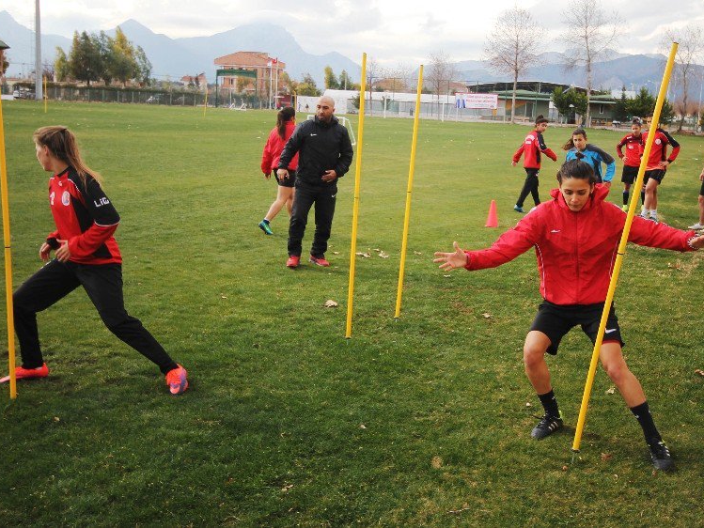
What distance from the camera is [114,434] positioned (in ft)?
16.1

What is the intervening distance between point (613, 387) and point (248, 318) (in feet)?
13.1

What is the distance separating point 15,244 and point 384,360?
6803 mm

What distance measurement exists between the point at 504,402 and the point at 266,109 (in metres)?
78.5

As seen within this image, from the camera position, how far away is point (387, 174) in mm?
21454

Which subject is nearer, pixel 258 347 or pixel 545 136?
pixel 258 347

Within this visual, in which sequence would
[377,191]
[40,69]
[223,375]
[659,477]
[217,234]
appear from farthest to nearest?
[40,69] → [377,191] → [217,234] → [223,375] → [659,477]

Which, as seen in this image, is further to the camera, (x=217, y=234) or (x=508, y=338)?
(x=217, y=234)

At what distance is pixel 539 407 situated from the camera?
5460 millimetres

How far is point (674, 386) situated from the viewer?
587 cm

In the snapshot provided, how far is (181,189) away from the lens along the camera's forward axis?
1627 cm

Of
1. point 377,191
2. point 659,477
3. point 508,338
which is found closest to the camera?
point 659,477

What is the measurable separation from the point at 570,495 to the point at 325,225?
6.33 meters

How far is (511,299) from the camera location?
8.48m

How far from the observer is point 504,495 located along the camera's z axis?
13.8 feet

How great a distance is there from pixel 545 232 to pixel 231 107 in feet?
257

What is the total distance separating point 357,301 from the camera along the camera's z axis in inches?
324

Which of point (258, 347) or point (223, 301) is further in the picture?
point (223, 301)

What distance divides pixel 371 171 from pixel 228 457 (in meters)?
18.1

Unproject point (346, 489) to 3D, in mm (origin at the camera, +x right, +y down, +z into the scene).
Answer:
(-34, 1481, 4287)

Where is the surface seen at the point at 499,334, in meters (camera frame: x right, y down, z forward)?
(1.65, 0.79, 7.18)

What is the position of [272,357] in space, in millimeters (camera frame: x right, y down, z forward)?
(-773, 911, 6422)

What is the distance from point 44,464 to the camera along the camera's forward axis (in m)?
4.51
